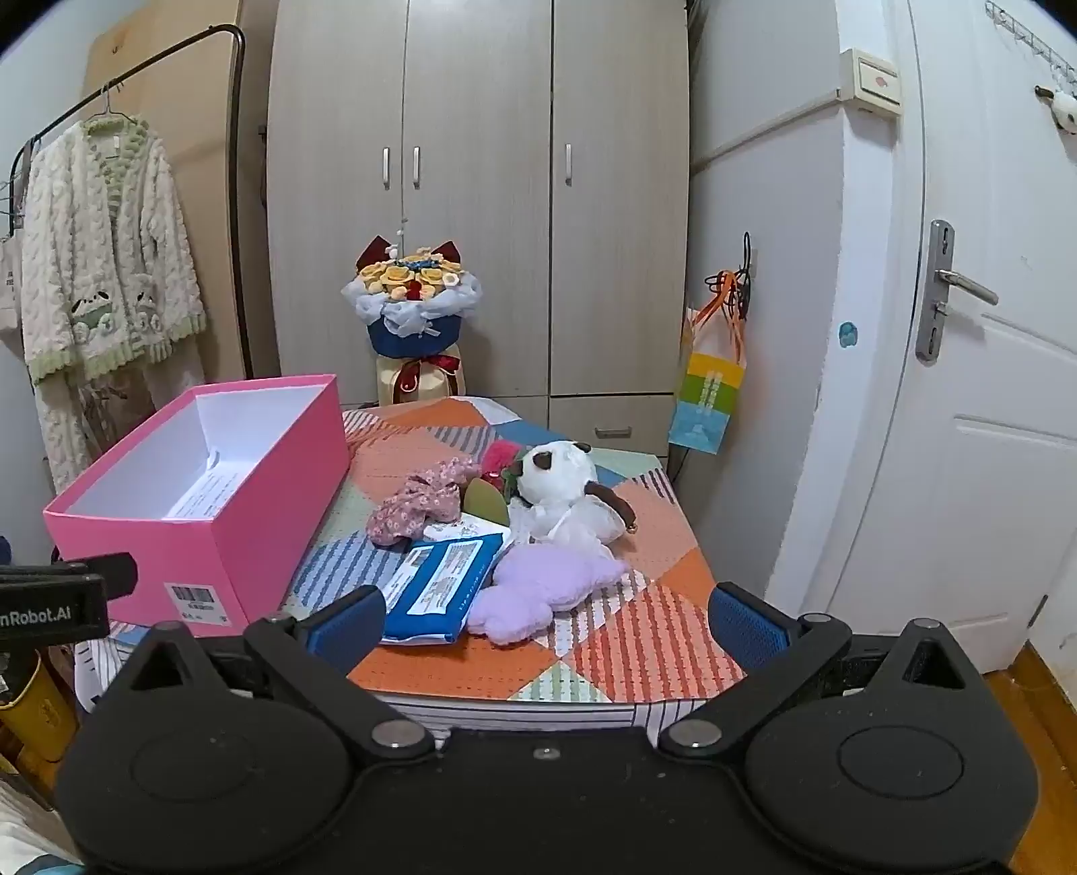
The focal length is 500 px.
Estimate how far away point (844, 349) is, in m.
0.611
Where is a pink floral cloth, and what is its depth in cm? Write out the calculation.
Pixel: (431, 493)
Edge pixels: (366, 528), (469, 481)
Apparent size = sqrt((469 - 366)^2 + (528 - 481)^2) = 113 px
True size ≈ 10.4 cm
Depth = focal length * true size / apparent size = 500 * 10.4 / 113 = 46.0 cm
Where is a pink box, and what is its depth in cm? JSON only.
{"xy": [237, 505], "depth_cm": 29.6}
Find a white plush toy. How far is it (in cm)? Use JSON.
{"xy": [566, 505], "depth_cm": 43.9}
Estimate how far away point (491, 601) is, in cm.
34.4
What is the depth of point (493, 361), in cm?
122.4
